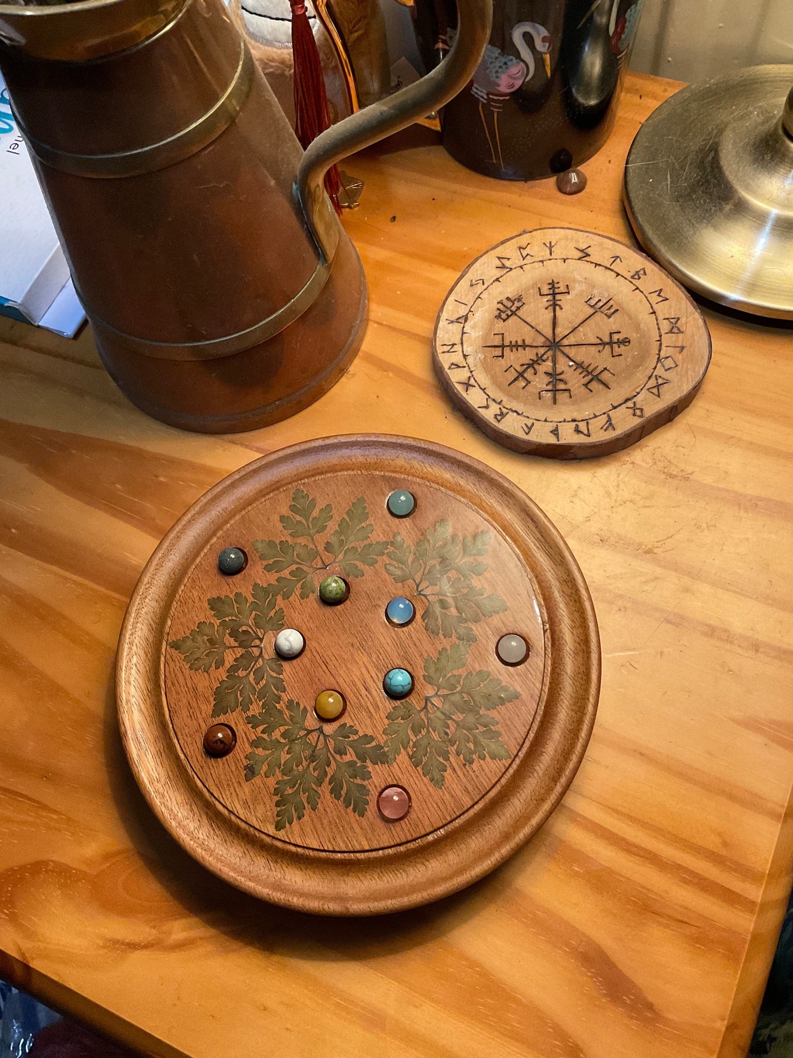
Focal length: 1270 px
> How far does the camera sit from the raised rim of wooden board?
Roughly 22.4 inches
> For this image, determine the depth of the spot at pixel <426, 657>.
Roughly 23.8 inches
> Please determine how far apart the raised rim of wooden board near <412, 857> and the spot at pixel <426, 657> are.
Roughly 3.7 inches
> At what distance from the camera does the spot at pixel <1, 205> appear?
Roughly 30.0 inches
